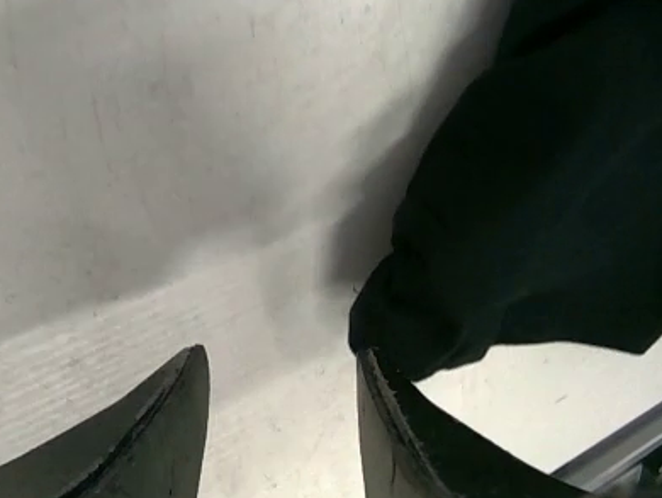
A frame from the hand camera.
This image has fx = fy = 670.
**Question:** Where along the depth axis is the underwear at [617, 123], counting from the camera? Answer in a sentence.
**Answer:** Its depth is about 17 centimetres.

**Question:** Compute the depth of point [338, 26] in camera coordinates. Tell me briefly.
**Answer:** Roughly 16 centimetres from the viewpoint.

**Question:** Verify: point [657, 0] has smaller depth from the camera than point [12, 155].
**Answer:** no

